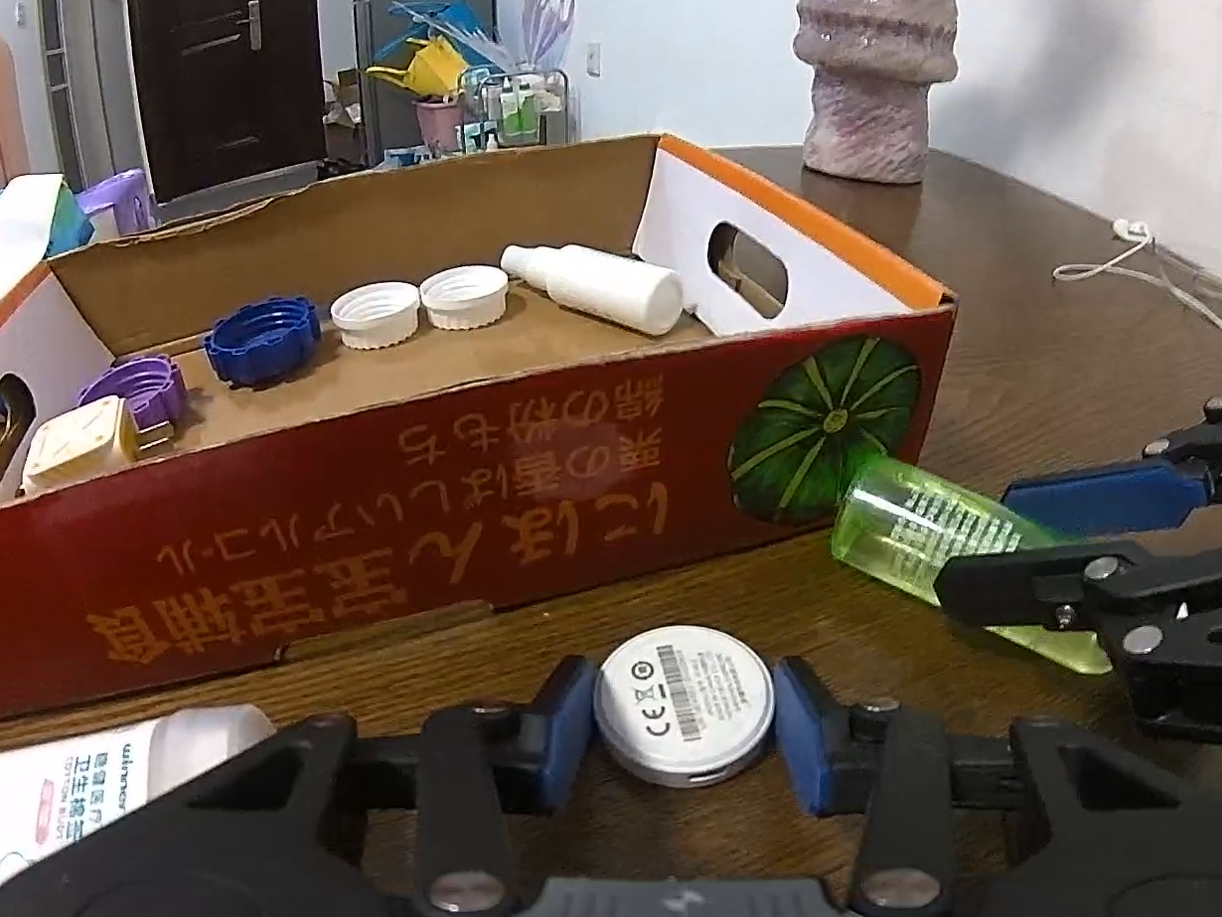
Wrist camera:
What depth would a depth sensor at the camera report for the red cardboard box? Depth: 16.9 centimetres.
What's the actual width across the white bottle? It measures about 2.8 centimetres.
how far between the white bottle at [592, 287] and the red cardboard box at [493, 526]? I'd say 16.9 centimetres.
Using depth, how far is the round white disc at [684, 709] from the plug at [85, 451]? I get 20.9 centimetres.
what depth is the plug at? 18.5 centimetres or so.
